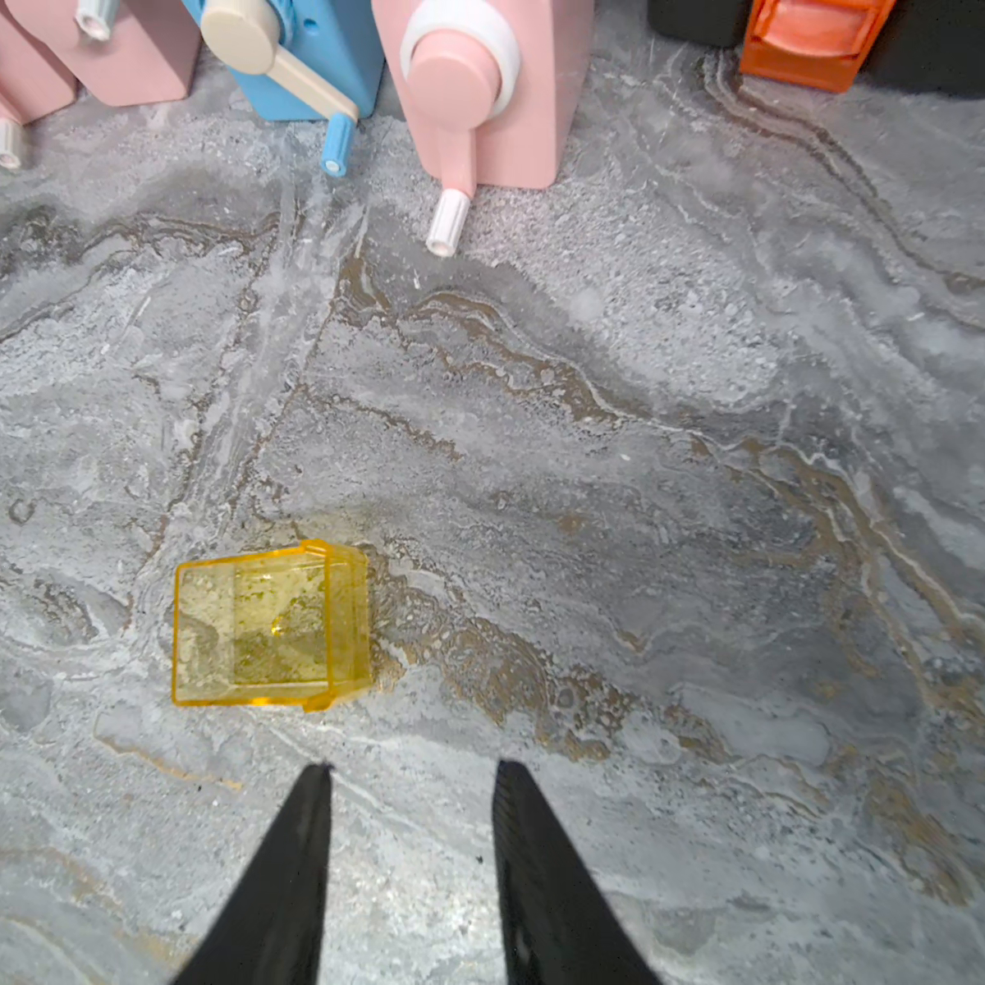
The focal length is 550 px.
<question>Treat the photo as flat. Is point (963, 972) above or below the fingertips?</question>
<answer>below</answer>
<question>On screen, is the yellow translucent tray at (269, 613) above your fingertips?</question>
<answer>yes</answer>
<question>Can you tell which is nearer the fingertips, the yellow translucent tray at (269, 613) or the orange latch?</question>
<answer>the yellow translucent tray</answer>
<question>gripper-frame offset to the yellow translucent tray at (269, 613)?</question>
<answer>5.7 cm left / 4.6 cm down / 10.2 cm forward</answer>
